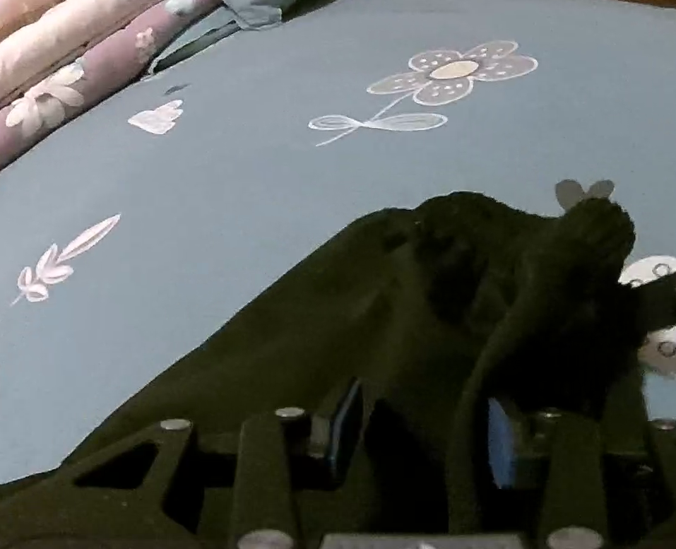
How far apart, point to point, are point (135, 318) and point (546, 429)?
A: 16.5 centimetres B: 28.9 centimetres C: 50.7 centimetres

B: 28.9 centimetres

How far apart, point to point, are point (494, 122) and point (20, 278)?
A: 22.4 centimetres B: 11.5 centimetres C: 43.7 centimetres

C: 43.7 centimetres

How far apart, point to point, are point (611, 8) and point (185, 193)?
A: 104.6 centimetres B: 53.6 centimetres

B: 53.6 centimetres

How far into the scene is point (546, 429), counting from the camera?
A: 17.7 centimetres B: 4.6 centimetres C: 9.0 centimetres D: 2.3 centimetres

C: 9.0 centimetres

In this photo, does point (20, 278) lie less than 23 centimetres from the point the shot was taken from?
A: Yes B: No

B: No

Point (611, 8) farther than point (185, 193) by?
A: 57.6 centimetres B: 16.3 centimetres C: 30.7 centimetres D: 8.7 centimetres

D: 8.7 centimetres

